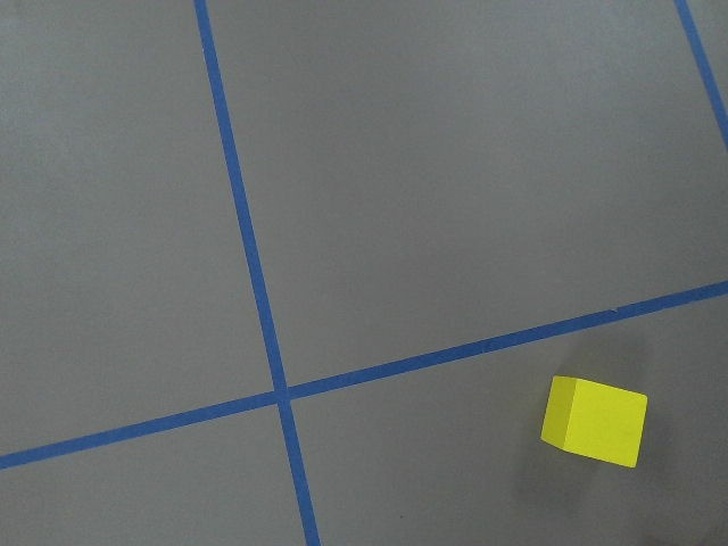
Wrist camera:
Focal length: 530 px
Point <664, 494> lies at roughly 40cm from the camera.
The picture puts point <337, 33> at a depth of 45cm.
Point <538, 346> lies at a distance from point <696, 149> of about 21cm.
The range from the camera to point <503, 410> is 41cm.
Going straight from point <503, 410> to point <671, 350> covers 14cm.
